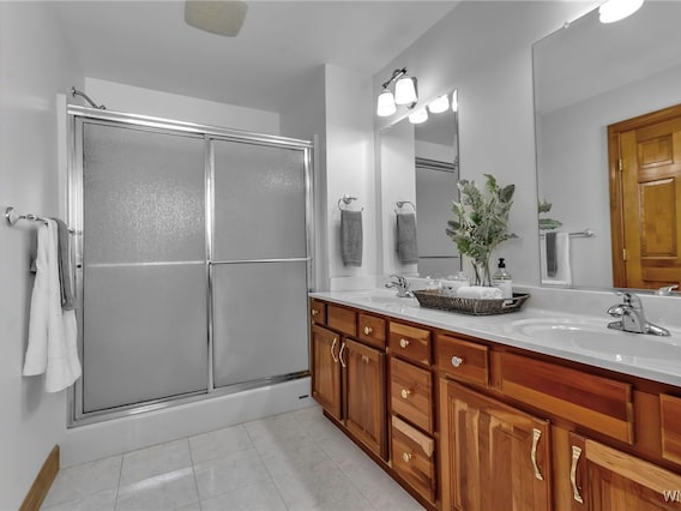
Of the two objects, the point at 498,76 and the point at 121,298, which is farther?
the point at 121,298

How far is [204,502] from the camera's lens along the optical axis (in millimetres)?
1635

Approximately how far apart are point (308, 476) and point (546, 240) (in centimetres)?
163

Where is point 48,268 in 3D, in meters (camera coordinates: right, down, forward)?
(-1.27, 0.06, 1.58)

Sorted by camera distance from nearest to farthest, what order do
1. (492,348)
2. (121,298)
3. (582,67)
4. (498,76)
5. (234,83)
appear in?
1. (492,348)
2. (582,67)
3. (498,76)
4. (121,298)
5. (234,83)

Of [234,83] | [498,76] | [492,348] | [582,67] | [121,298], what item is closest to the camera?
[492,348]

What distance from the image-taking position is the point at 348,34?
7.58ft

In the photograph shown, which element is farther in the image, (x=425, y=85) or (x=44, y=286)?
(x=425, y=85)

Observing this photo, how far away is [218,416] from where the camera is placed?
92.2 inches

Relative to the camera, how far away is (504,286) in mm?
1580

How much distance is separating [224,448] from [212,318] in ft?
2.58

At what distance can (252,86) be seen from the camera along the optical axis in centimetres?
302

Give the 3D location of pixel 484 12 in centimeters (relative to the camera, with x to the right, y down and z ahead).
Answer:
(77, -130, 185)

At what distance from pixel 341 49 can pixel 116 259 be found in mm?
2012

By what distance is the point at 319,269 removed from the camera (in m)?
2.74

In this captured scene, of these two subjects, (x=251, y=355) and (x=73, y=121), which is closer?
(x=73, y=121)

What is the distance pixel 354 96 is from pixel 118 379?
2.53m

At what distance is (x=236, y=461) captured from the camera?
1.95 metres

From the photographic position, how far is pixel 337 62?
8.69 ft

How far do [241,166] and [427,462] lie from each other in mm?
2098

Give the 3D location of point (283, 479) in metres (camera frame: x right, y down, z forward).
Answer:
(-0.28, 1.12, 1.77)

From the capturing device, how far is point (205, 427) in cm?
230

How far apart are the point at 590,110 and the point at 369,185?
1612mm
